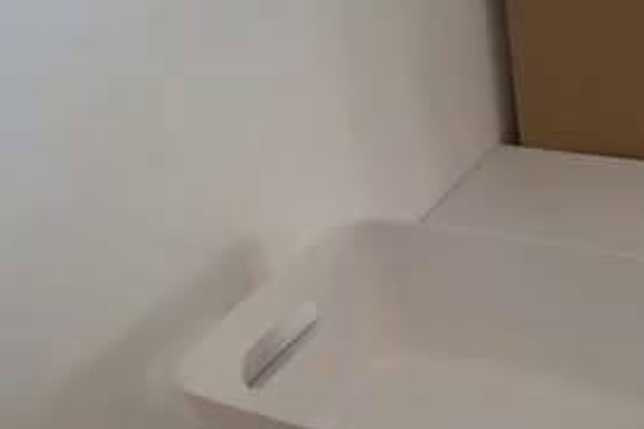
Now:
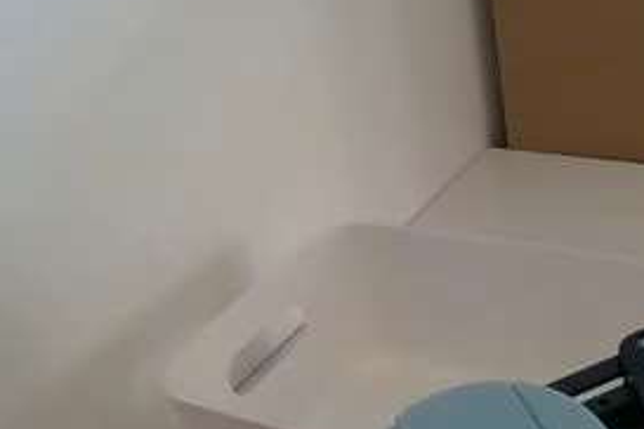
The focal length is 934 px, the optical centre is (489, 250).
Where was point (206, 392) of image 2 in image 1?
[220, 387]
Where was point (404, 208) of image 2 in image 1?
[417, 204]
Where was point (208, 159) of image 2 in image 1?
[223, 154]
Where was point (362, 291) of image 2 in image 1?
[375, 286]
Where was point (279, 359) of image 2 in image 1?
[293, 354]
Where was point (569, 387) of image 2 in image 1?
moved
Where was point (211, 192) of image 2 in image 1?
[226, 186]
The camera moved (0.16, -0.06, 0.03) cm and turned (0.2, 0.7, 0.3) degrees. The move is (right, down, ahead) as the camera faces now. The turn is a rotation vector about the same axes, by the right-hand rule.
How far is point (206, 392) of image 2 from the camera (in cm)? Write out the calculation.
In image 1: (220, 387)
Lens distortion: small
With the camera's turn undone = (220, 387) rotated by (-0.2, -0.7, -0.3) degrees = (208, 392)
Disparity in x = 208 - 206 = 2 px, too small to triangulate
Depth: about 55.1 cm
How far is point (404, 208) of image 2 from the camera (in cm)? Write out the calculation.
In image 1: (417, 204)
Lens distortion: small
With the camera's turn undone = (417, 204) rotated by (-0.2, -0.7, -0.3) degrees = (405, 208)
Disparity in x = 405 - 404 = 1 px, too small to triangulate
Depth: about 86.0 cm
